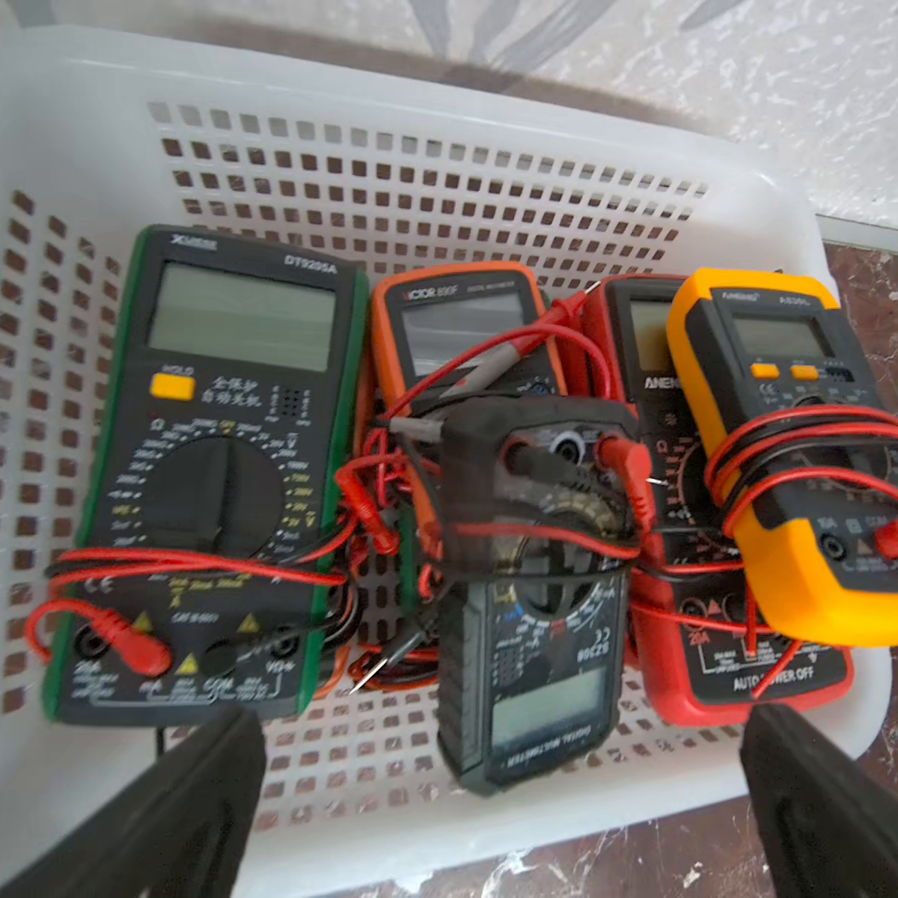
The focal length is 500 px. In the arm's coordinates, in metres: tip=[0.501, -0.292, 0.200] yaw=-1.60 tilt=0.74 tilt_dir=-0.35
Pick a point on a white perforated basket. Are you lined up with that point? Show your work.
White perforated basket: pixel (331, 73)
Going straight down, the gripper lands at: (444, 670)
Gap right in the image ≈ -0.048 m
Gap up in the image ≈ 0.204 m
Image right, in the arm's axes = (cos(yaw), sin(yaw)) = (cos(-1.60), sin(-1.60)) = (-0.029, -1.000)
Image up, in the arm's axes = (-sin(yaw), cos(yaw)) = (1.000, -0.029)
Move = gap right × image right + gap up × image up = -0.048 × (-0.029, -1.000) + 0.204 × (1.000, -0.029) = (0.205, 0.042) m
New position = tip + move = (0.501, -0.292) + (0.205, 0.042) = (0.706, -0.250) m
Distance to move = √(0.205² + 0.042²) = 0.209 m
Lined up (within 0.02 m)? 0.209 ≥ 0.02, so no
